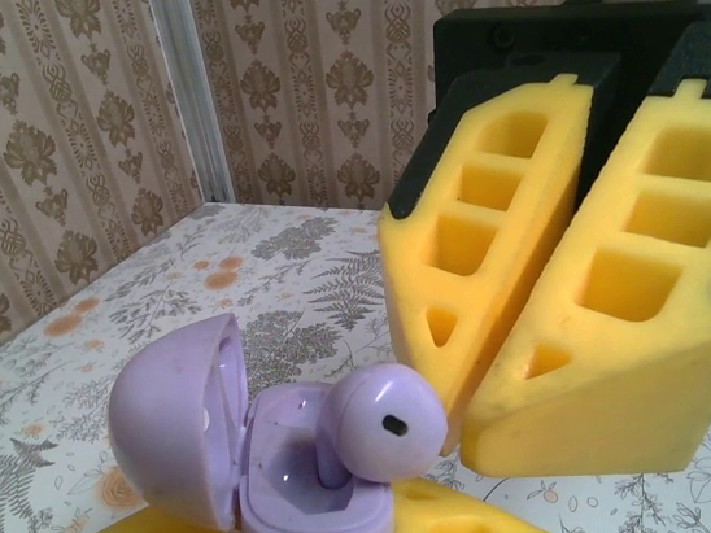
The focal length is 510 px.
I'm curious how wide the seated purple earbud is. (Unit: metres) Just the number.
0.016
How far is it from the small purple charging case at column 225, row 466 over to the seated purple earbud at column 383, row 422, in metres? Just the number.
0.021
